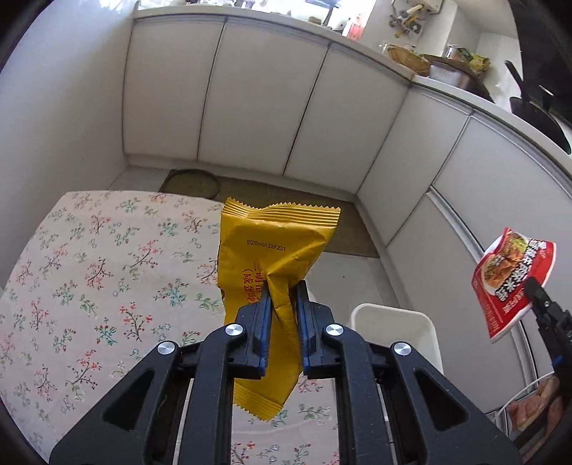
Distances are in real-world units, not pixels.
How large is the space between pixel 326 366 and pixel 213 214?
1.340ft

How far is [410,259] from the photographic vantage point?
0.685m

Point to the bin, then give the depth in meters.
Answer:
(393,318), 0.393 meters

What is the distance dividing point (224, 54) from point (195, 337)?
0.869 m

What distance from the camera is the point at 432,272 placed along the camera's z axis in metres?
0.577

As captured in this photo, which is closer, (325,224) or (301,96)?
(325,224)

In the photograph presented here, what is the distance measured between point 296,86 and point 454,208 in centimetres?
70.2

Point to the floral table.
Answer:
(89, 271)

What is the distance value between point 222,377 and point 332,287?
717mm

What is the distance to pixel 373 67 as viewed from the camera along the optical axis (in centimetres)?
64.7

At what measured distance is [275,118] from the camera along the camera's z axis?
0.802 metres

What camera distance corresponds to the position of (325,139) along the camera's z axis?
2.897ft

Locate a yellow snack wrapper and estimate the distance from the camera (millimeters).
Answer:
(275, 246), 103 millimeters

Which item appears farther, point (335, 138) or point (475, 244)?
point (335, 138)

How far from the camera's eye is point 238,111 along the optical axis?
30.07 inches

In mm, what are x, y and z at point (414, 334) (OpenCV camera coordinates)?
(295, 231, 402)

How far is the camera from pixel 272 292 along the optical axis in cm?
9.8

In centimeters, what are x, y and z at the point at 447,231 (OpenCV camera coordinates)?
(49.3, -0.6, 54.1)

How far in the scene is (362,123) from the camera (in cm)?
83.3

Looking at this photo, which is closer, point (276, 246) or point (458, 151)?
point (276, 246)
